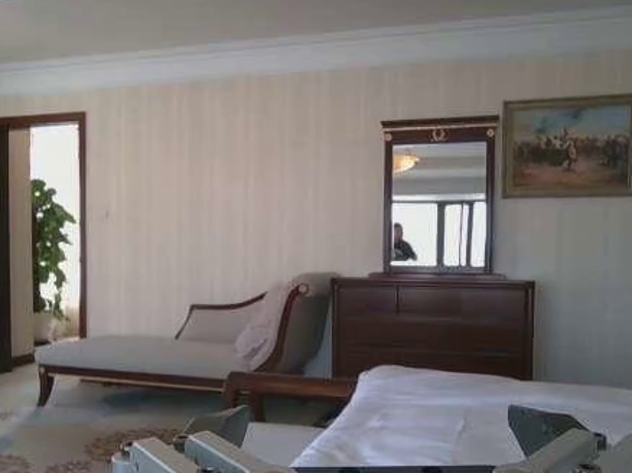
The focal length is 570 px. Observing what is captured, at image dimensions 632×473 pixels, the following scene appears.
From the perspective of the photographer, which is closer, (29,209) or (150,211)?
(150,211)

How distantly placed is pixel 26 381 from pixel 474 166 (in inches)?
142.40

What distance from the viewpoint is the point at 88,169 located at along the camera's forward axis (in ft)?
14.59

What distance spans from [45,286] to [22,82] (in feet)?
5.41

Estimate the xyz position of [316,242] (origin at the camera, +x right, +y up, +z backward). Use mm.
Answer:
(7, -50, -3886)

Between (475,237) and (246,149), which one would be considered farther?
(246,149)

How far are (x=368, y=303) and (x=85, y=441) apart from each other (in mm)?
1687

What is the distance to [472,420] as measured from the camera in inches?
46.53

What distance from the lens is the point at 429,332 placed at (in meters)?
3.15

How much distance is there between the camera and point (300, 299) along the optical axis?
10.426 feet

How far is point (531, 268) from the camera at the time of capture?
3461mm

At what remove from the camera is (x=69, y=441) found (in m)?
2.93

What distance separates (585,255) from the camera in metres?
3.37

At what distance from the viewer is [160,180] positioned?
4257 mm

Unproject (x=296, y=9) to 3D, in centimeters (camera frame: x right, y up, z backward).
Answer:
(-11.1, 134.7, -351.8)

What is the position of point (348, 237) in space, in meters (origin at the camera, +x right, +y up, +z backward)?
(0.220, -0.010, -3.821)

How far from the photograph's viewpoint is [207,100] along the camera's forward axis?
13.690 feet

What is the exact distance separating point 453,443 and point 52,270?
178.18 inches

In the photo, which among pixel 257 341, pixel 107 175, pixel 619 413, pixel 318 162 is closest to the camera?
pixel 619 413

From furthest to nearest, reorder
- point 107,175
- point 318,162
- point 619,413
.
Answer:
point 107,175 → point 318,162 → point 619,413

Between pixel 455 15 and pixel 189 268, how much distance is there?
244.9 centimetres

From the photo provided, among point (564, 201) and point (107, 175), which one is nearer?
point (564, 201)

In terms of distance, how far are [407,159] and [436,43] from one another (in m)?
0.76
